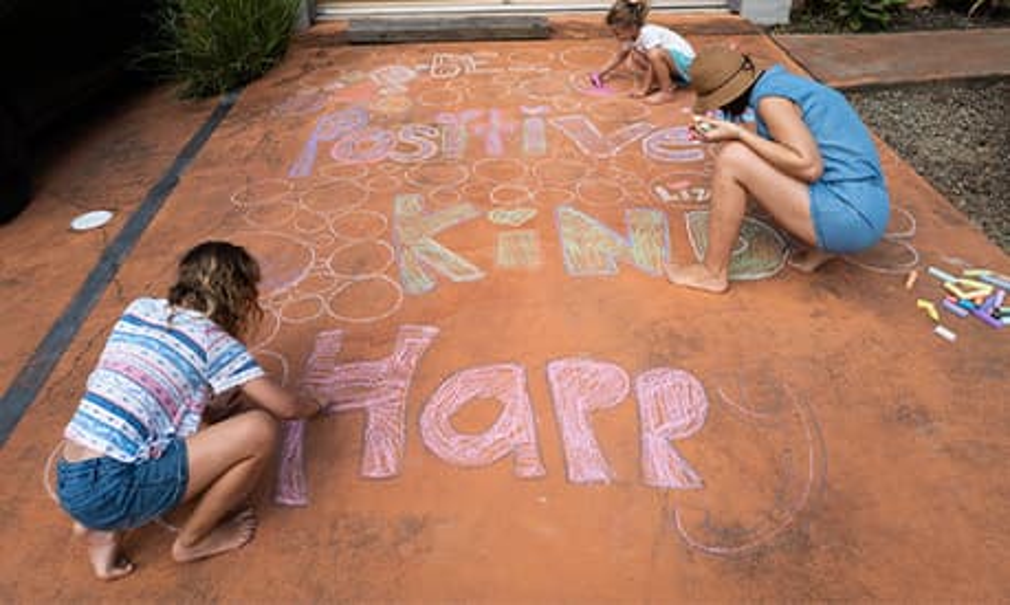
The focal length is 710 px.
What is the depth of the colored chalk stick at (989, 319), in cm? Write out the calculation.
Edge pixels: (972, 309), (1002, 326)
Actual span ~ 13.2 cm
Span in pixels = sqrt((1002 - 972)**2 + (326 - 309)**2) = 34 px
Depth = focal length * actual span / span in pixels = 710 * 13.2 / 34 = 275.6 cm
